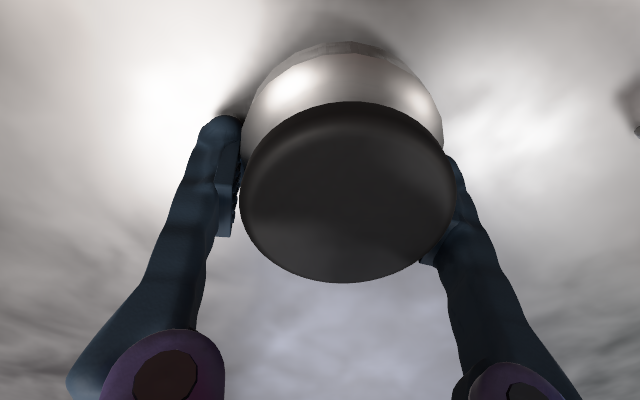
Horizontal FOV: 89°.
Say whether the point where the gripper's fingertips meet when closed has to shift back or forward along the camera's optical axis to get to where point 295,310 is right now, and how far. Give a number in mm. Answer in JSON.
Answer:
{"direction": "forward", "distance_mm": 70}

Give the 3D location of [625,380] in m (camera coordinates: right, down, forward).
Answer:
(0.249, 0.147, 0.268)

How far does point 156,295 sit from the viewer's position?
6.5 centimetres

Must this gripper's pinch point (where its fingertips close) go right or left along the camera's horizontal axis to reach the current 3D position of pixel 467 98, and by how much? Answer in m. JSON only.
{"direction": "right", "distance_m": 0.050}

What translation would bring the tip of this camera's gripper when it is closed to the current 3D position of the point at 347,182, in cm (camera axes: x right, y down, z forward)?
(0.2, 0.9, -5.3)

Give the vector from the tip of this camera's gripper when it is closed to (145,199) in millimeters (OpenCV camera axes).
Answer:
(-84, 13, 15)

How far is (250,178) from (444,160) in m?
0.048

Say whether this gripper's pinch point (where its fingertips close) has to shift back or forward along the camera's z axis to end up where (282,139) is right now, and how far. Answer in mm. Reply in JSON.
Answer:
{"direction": "back", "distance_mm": 59}

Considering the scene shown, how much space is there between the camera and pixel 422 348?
235 mm

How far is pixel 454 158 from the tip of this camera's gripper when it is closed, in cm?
5.1

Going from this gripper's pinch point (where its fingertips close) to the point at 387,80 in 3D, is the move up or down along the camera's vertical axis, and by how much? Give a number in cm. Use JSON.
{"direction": "up", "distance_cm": 2.2}

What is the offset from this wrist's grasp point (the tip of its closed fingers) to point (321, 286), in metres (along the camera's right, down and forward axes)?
(-0.004, 0.063, 0.055)

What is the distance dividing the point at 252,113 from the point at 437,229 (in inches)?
2.58

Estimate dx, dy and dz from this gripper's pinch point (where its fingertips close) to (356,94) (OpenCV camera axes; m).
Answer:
(0.006, -0.018, -0.039)

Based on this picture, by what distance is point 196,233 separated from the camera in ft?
0.267

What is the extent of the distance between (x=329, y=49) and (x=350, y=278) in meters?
0.071

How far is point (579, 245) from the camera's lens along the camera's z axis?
169mm

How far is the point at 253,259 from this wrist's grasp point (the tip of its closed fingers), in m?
0.072

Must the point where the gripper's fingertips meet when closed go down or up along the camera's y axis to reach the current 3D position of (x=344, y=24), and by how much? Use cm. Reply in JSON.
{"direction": "up", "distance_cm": 4.3}

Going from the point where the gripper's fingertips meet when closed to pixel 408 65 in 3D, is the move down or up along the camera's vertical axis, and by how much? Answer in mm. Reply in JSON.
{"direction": "up", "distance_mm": 33}
